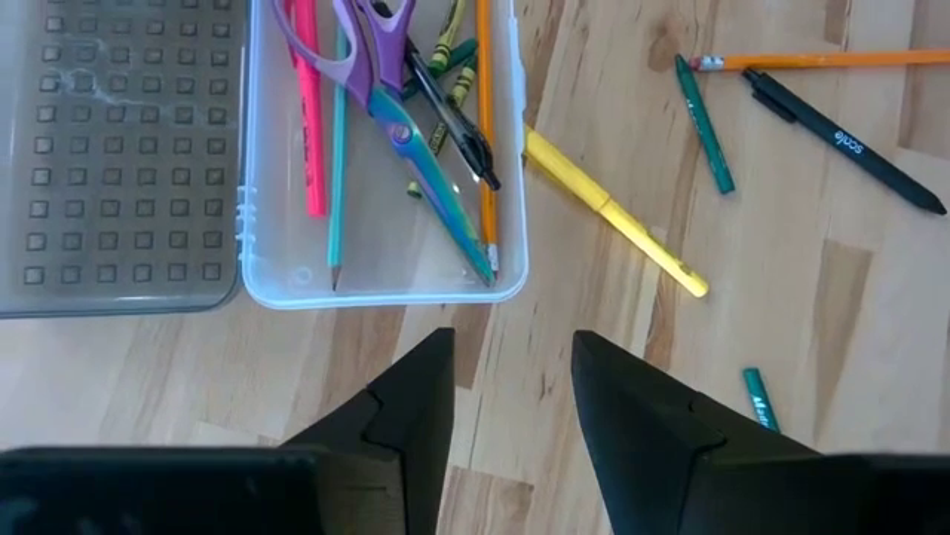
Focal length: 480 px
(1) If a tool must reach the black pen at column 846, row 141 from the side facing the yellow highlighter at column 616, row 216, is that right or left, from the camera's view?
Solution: left
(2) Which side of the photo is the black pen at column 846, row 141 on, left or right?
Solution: right
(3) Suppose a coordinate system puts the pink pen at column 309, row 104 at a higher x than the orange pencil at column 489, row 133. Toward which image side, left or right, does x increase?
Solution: left
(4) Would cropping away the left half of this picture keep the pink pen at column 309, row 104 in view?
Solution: no
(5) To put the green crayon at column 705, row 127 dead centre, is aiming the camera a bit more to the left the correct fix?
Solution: no
